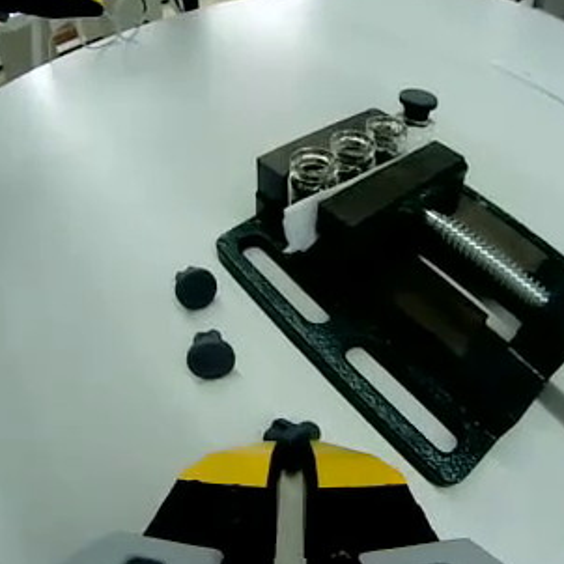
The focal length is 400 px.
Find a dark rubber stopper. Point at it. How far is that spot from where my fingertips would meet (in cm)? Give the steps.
Where the fingertips would meet: pixel (292, 438), depth: about 12.5 cm
Dark rubber stopper: pixel (210, 355), depth: about 14.6 cm
Forward = object depth - fingertip depth = 14.6 - 12.5 = 2.1 cm
Right of the fingertips: about -3.1 cm
Down from the fingertips: about -2.4 cm
Distance = sqrt(forward^2 + right^2 + down^2) = sqrt(2.1^2 + (-3.1)^2 + (-2.4)^2) = 4.4 cm
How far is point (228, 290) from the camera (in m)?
0.181
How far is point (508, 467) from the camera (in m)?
0.118
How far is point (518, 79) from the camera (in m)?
0.351
